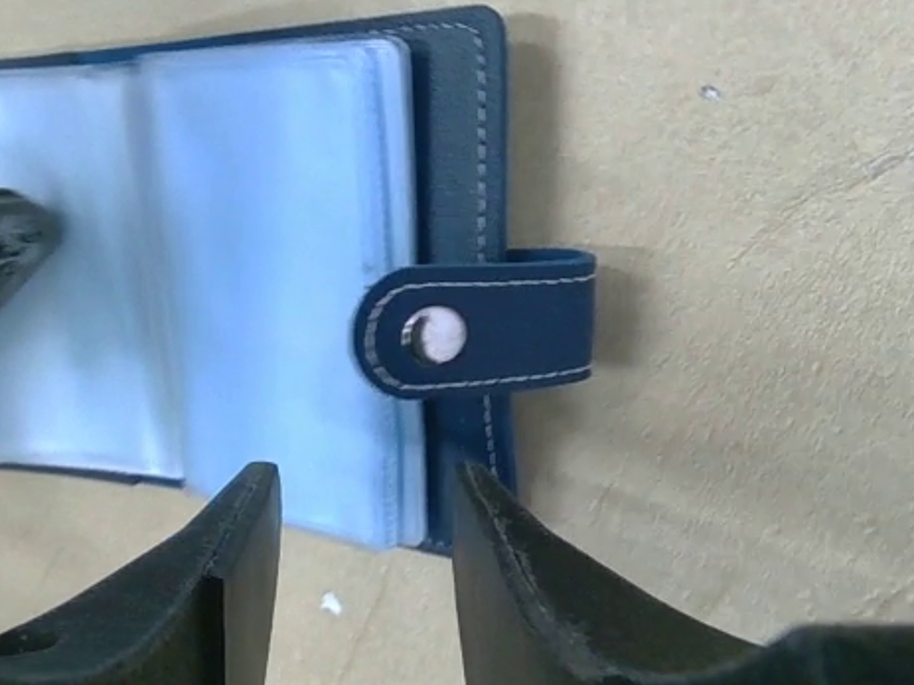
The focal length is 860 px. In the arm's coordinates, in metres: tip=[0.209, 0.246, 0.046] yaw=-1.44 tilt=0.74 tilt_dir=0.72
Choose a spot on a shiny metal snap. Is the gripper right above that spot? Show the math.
Shiny metal snap: at (435, 328)
Where the gripper would land: (406, 446)
Gap right in the image: about 0.012 m
Gap up in the image: about 0.027 m
Image right, in the arm's axes = (cos(yaw), sin(yaw)) = (cos(-1.44), sin(-1.44)) = (0.130, -0.991)
Image up, in the arm's axes = (-sin(yaw), cos(yaw)) = (0.991, 0.130)
Move = gap right * image right + gap up * image up = 0.012 * (0.130, -0.991) + 0.027 * (0.991, 0.130) = (0.028, -0.008) m
New position = tip + move = (0.209, 0.246) + (0.028, -0.008) = (0.237, 0.238) m
Length of the move = sqrt(0.028^2 + (-0.008)^2) = 0.029 m
Lined up (within 0.02 m)? 0.029 >= 0.02, so no
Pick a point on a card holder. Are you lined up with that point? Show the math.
Card holder: at (285, 312)
Where the gripper would land: (406, 446)
Gap right in the image: about -0.027 m
Gap up in the image: about 0.023 m
Image right, in the arm's axes = (cos(yaw), sin(yaw)) = (cos(-1.44), sin(-1.44)) = (0.130, -0.991)
Image up, in the arm's axes = (-sin(yaw), cos(yaw)) = (0.991, 0.130)
Move = gap right * image right + gap up * image up = -0.027 * (0.130, -0.991) + 0.023 * (0.991, 0.130) = (0.019, 0.030) m
New position = tip + move = (0.209, 0.246) + (0.019, 0.030) = (0.228, 0.276) m
Length of the move = sqrt(0.019^2 + 0.030^2) = 0.036 m
Lined up (within 0.02 m)? 0.036 >= 0.02, so no
